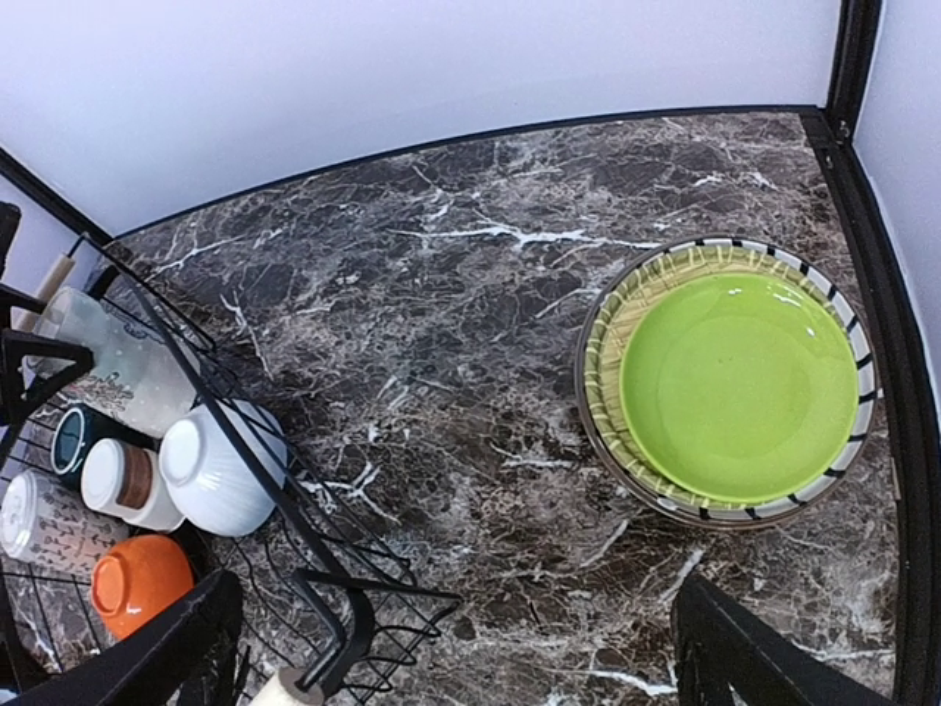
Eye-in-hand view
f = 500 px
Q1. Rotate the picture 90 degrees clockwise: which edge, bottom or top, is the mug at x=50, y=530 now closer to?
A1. top

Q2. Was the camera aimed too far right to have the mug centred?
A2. yes

